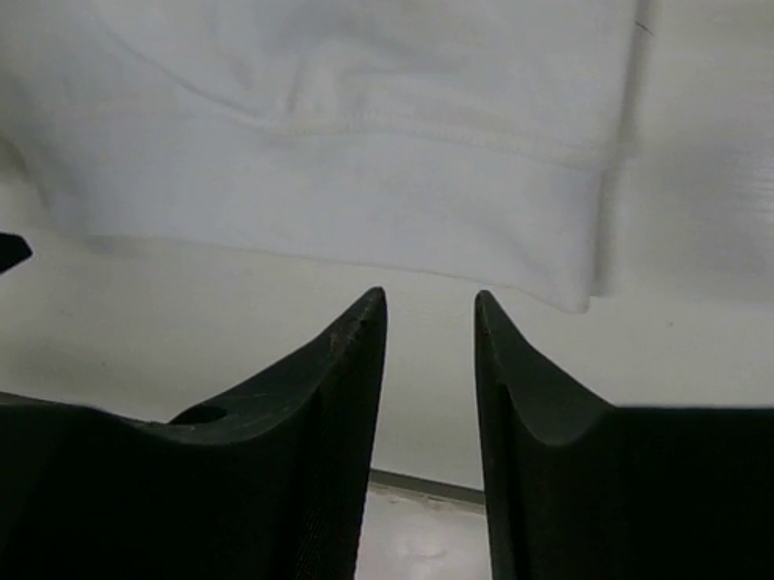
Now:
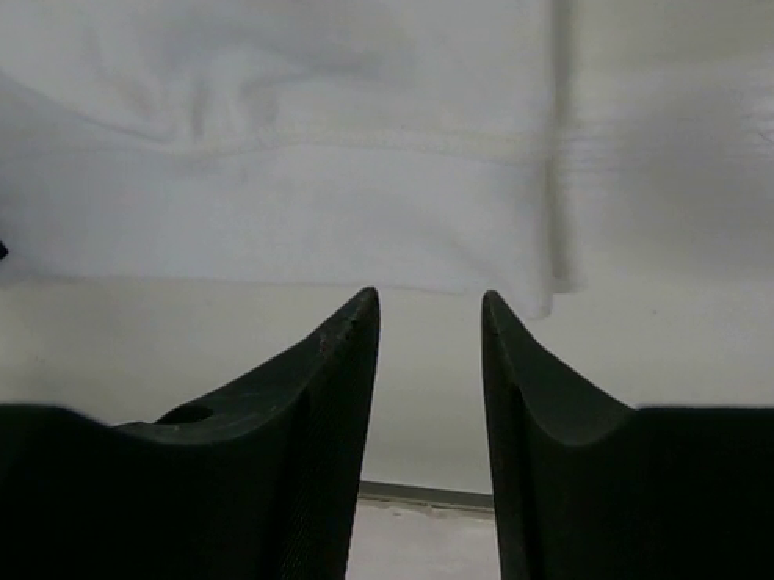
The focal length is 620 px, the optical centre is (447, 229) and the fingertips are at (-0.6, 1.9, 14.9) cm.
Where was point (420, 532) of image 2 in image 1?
[416, 523]
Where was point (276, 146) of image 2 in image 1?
[359, 131]
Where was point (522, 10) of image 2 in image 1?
[603, 38]
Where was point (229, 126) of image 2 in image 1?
[320, 108]
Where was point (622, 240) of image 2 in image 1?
[657, 253]
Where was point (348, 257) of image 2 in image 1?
[409, 242]
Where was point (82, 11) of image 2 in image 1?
out of view
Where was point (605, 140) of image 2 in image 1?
[654, 162]
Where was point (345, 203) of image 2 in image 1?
[416, 190]
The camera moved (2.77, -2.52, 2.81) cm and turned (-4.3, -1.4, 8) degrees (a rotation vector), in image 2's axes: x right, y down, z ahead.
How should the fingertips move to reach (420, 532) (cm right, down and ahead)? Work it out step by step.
Same point in image 1: (416, 523)
Lens distortion: small
Corrected for the turn = (416, 523) rotated by (4.3, 1.4, -8) degrees = (469, 468)
Shift in y = 468 - 532 = -64 px
Pixels from centre = 468 - 229 = 239 px
Depth = (focal length * move down - pixels from centre * move ahead) / shift = (620 * (-2.52) - 239 * 2.81) / (-64) = (-1562.4 - 671.59) / (-64) = -2233.99 / (-64) = 34.9 cm
Right of the camera = (x - centre x) * depth / focal length = (420 - 447) * 34.9 / 620 = -1.5 cm
Down from the camera = (y - centre y) * depth / focal length = (532 - 229) * 34.9 / 620 = 17.1 cm
Offset = (right, down, depth) - fingertips = (-1.5, 17.1, 34.9) - (-0.6, 1.9, 14.9) = (-0.9, 15.2, 20.0) cm
Between the fingers? no
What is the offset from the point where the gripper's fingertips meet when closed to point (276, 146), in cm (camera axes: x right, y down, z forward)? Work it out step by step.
Same point in image 1: (359, 131)
Lens distortion: small
Corrected for the turn = (359, 131) rotated by (4.3, 1.4, -8) degrees = (357, 96)
Shift in x = 357 - 276 = 81 px
Pixels from centre = 357 - 447 = -90 px
Depth = (focal length * move right - pixels from centre * move ahead) / shift = (620 * 2.77 - (-90) * 2.81) / 81 = (1717.4 - (-252.9)) / 81 = 1970.3 / 81 = 24.3 cm
Right of the camera = (x - centre x) * depth / focal length = (276 - 447) * 24.3 / 620 = -6.7 cm
Down from the camera = (y - centre y) * depth / focal length = (146 - 229) * 24.3 / 620 = -3.3 cm
Offset = (right, down, depth) - fingertips = (-6.7, -3.3, 24.3) - (-0.6, 1.9, 14.9) = (-6.1, -5.2, 9.4) cm
Between the fingers? no
